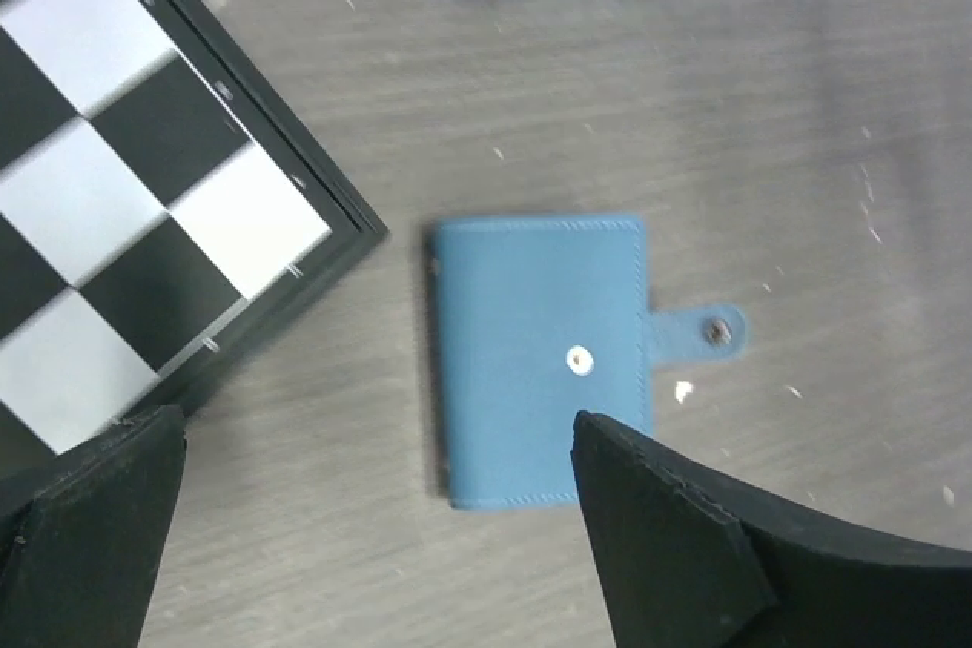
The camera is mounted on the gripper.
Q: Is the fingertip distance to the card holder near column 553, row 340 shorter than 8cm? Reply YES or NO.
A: NO
